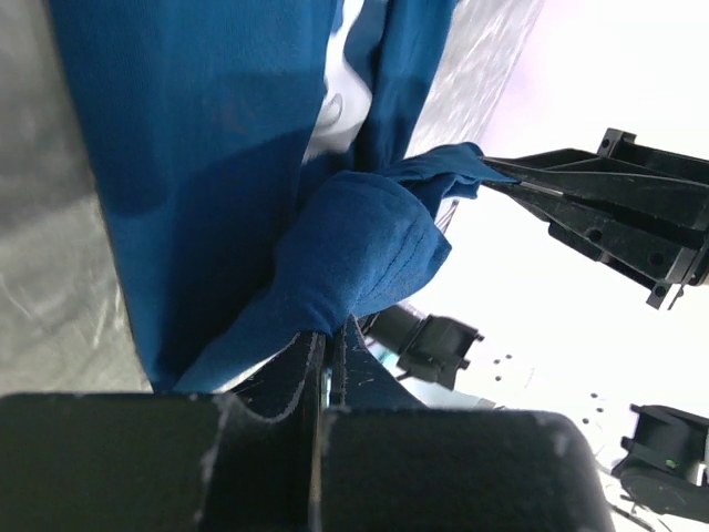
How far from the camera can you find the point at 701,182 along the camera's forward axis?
0.222m

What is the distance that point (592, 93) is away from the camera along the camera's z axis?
57.6 centimetres

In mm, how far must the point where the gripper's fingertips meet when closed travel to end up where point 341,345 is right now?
40

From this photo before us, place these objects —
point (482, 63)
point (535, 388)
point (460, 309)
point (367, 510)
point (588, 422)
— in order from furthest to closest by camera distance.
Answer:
point (460, 309), point (535, 388), point (588, 422), point (482, 63), point (367, 510)

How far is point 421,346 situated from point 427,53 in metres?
0.382

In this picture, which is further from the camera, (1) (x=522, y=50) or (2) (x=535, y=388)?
(1) (x=522, y=50)

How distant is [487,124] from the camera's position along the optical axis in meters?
0.651

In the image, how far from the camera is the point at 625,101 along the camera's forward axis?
560 mm

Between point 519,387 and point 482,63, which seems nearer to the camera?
point 482,63

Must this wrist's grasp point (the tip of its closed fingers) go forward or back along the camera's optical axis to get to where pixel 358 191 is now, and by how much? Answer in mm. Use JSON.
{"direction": "forward", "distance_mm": 36}

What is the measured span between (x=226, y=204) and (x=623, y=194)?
207 millimetres

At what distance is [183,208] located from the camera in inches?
6.60

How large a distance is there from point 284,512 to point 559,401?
0.522 meters

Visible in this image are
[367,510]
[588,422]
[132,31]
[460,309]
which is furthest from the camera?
[460,309]

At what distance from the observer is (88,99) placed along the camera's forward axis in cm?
11.8

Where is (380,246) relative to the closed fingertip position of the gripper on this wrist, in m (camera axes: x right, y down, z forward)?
(0.017, -0.026, 0.021)

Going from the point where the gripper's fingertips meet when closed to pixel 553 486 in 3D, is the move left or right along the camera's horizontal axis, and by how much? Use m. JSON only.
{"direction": "right", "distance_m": 0.020}

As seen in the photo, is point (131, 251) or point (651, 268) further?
point (651, 268)

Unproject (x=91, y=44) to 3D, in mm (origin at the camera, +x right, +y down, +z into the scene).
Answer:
(-67, -57, 110)

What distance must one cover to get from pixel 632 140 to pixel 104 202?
0.977 feet

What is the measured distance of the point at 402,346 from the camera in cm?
57.9

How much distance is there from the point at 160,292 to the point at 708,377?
2.821 feet

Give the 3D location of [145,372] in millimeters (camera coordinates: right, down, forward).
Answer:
(-105, 53, 219)

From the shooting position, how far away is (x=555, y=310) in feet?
2.575

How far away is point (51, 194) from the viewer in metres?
0.126

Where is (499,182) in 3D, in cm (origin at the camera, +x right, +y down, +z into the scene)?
(8.9, -5.3, 26.3)

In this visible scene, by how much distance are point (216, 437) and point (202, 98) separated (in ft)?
0.461
